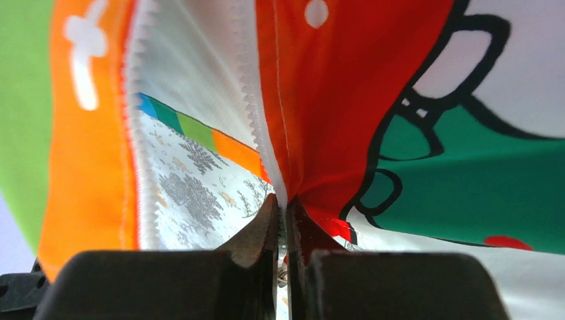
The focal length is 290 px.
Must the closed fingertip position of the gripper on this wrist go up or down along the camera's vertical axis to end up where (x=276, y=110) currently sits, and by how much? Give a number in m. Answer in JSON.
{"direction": "up", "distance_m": 0.042}

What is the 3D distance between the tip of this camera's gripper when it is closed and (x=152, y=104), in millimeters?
136

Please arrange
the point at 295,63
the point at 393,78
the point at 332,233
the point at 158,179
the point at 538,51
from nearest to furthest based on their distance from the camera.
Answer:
the point at 538,51 < the point at 393,78 < the point at 295,63 < the point at 332,233 < the point at 158,179

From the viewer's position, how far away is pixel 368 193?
0.131m

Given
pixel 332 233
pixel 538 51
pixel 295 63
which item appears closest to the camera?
pixel 538 51

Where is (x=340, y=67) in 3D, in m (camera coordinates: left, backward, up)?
(-0.020, -0.106, 0.035)

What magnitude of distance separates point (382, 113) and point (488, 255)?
6.9 cm

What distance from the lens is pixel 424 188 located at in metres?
0.111

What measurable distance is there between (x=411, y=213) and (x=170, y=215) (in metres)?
0.401

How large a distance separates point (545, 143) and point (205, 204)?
0.270 m

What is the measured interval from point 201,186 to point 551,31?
0.823 feet

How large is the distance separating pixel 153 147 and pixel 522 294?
285mm

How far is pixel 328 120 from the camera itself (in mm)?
121

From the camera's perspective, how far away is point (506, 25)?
0.238ft

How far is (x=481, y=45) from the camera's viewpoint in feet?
0.254

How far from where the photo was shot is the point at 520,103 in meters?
0.079

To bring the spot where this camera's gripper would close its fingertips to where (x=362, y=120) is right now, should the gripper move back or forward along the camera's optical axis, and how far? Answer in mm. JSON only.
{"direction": "back", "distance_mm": 36}

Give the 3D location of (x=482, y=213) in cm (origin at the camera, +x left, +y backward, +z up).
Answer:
(-6.9, -10.1, -1.8)

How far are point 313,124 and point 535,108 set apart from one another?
0.074 meters

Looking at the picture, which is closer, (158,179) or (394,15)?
(394,15)

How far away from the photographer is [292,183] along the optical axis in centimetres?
13.7

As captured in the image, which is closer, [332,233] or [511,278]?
[511,278]

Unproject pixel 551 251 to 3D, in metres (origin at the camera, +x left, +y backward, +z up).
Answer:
(-0.089, -0.096, -0.030)

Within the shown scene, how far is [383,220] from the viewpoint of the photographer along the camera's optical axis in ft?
0.444

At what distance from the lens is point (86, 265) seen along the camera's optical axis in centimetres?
3.3

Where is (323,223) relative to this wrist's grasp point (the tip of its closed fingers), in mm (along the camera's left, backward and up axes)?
(-21, -6, -14)
